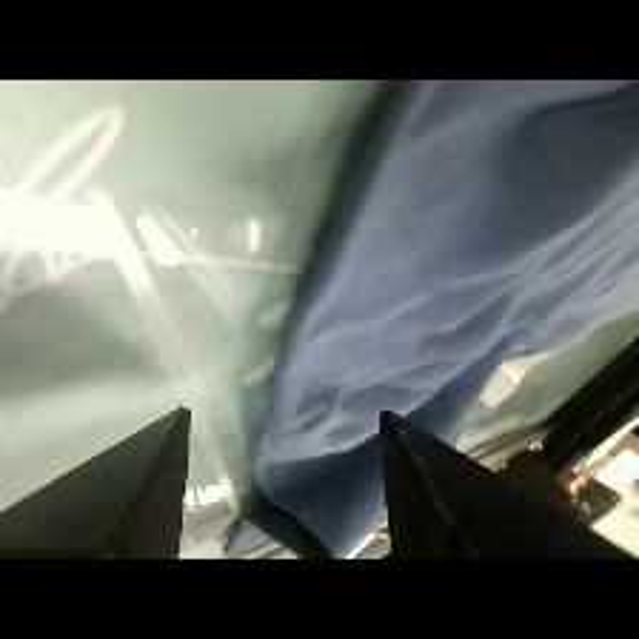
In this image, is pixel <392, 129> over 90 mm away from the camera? yes
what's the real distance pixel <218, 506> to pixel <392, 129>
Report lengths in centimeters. 17.9 cm
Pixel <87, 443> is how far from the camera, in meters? 0.179 m
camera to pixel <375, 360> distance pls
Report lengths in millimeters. 263 mm
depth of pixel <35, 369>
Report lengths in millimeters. 143 mm
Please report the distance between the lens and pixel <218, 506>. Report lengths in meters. 0.282 m
